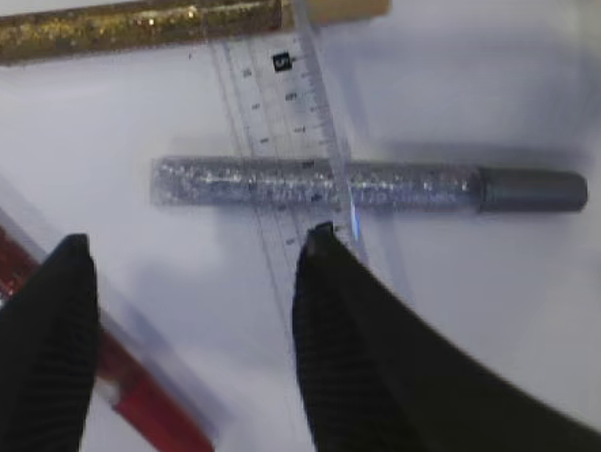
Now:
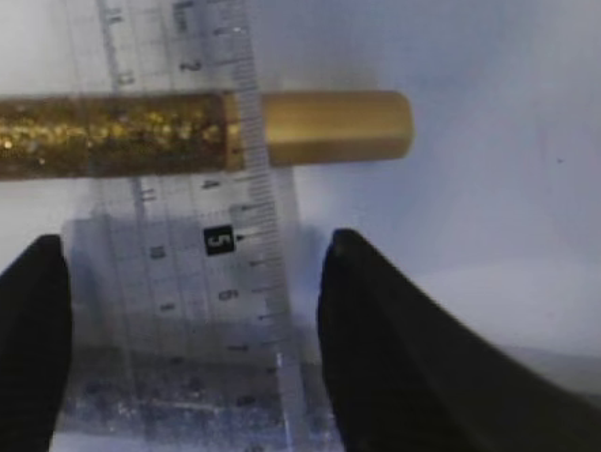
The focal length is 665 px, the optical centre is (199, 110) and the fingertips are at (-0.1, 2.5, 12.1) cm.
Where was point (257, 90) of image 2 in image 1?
out of view
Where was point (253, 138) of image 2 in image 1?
[299, 13]
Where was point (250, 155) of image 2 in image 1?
[298, 24]
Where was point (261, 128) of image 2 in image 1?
[303, 6]
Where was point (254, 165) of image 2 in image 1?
[301, 29]
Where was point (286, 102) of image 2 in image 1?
out of view
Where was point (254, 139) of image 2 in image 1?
[300, 13]
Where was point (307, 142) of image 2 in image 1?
[332, 12]
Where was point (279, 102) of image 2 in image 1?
out of view
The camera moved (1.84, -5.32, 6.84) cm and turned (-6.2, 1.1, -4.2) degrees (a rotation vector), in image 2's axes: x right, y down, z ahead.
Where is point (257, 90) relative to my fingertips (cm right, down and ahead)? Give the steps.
Match in image 1: out of view, so can't triangulate
Depth ≈ 12.2 cm
Right of the camera = (x − centre x) × depth ÷ focal length = (257 − 199) × 12.2 ÷ 665 = 1.1 cm
Down from the camera = (y − centre y) × depth ÷ focal length = (90 − 110) × 12.2 ÷ 665 = -0.4 cm
From the fingertips = (right, down, depth) − fingertips = (1.1, -0.4, 12.2) − (-0.1, 2.5, 12.1) = (1.2, -2.9, 0.1) cm
Would the fingertips close on that exact spot? no
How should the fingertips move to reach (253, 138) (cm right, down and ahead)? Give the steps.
Match in image 1: (299, 13)
Lens distortion: small
Without the rotation = (299, 13) rotated by (6.2, -1.1, 4.2) degrees = (298, -54)
Shift in y = -54 − 138 = -192 px
Pixels from centre = -54 − 110 = -164 px
Depth = (focal length × move down − pixels from centre × move ahead) ÷ shift = (665 × (-5.32) − (-164) × 6.84) ÷ (-192) = (-3537.8 − (-1121.76)) ÷ (-192) = -2416.04 ÷ (-192) = 12.6 cm
Right of the camera = (x − centre x) × depth ÷ focal length = (253 − 199) × 12.6 ÷ 665 = 1.0 cm
Down from the camera = (y − centre y) × depth ÷ focal length = (138 − 110) × 12.6 ÷ 665 = 0.5 cm
From the fingertips = (right, down, depth) − fingertips = (1.0, 0.5, 12.6) − (-0.1, 2.5, 12.1) = (1.1, -2.0, 0.5) cm
Would the fingertips close on that exact spot? maybe
